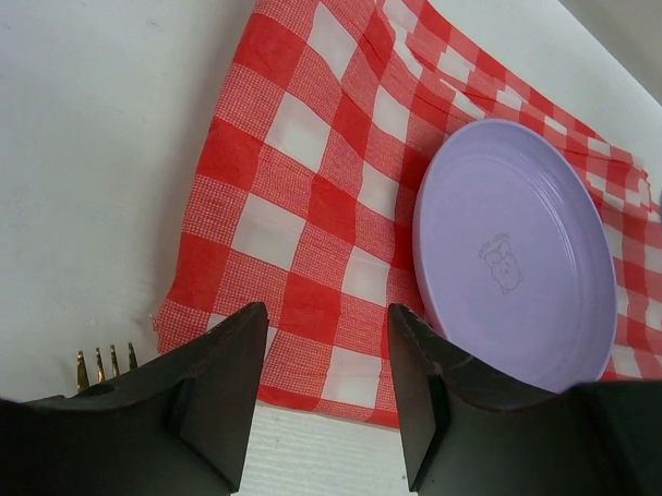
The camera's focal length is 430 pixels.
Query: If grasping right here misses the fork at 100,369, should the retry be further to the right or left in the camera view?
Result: left
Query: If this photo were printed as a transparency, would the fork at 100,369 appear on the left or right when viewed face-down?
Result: right
